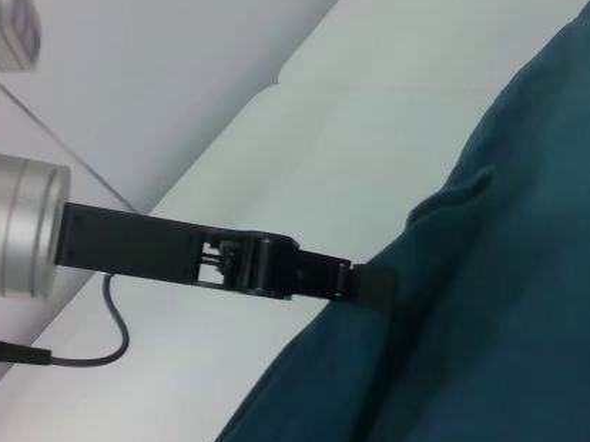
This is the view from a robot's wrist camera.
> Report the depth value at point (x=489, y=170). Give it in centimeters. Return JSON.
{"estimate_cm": 51.0}
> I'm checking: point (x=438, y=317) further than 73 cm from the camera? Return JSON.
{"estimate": false}
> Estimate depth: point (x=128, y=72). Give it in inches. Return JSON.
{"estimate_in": 30.7}
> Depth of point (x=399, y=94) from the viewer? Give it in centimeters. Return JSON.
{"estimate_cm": 65.4}
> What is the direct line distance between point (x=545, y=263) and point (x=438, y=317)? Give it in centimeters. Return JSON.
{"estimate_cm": 6.5}
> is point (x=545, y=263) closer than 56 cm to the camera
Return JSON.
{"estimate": true}
